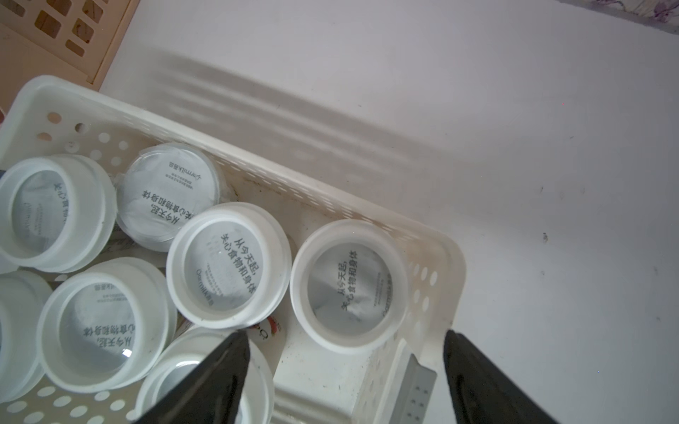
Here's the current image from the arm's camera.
move needed by the fingertips to reach the white perforated basket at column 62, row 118, gripper frame
Answer in a sentence.
Seen from the gripper's frame, the fingertips reach the white perforated basket by moving 0.201 m to the left, 0.067 m up and 0.115 m forward.

From the wrist camera view, how far is the yogurt cup at column 350, row 271 from the fingertips? Answer in a sentence.
The gap from the gripper tips to the yogurt cup at column 350, row 271 is around 0.049 m.

